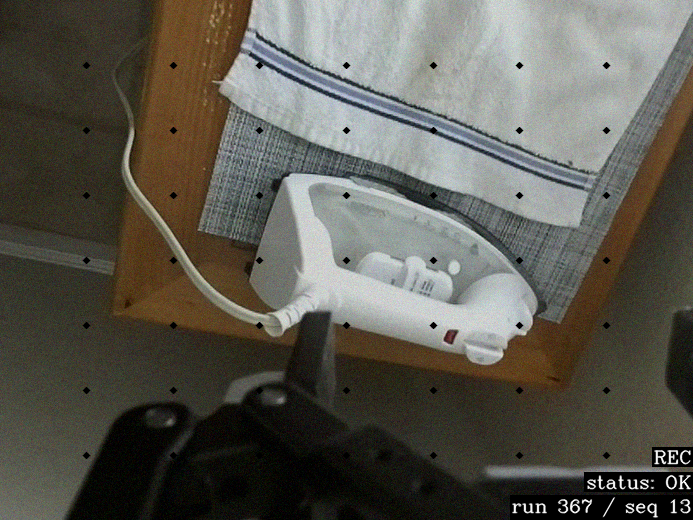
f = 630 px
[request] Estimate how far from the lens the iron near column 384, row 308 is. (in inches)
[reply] 15.7 inches.
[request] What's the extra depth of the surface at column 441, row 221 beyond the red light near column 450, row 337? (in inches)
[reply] 2.6 inches.
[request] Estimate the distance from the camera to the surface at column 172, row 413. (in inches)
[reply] 4.4 inches.
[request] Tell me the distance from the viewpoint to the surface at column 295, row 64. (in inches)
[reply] 17.8 inches.
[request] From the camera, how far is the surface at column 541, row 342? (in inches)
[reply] 22.4 inches.
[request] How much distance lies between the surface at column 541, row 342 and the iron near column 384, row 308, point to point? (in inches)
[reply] 9.2 inches.
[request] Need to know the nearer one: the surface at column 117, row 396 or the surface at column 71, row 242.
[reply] The surface at column 117, row 396.
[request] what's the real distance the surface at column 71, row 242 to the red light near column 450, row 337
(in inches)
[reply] 37.5 inches.
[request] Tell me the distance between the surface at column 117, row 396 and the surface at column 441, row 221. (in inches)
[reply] 21.9 inches.
